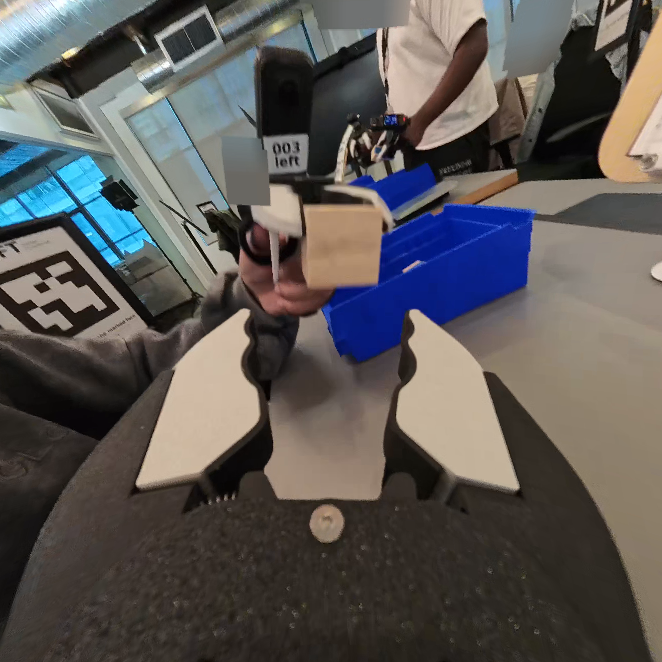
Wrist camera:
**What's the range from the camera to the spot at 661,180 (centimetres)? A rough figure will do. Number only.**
25

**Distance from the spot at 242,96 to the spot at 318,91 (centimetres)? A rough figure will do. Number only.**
168

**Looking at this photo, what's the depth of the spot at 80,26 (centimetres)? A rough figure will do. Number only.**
232

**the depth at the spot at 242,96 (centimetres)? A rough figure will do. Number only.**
416

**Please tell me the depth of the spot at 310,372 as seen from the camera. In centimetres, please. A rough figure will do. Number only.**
44

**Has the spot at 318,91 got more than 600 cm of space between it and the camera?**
No

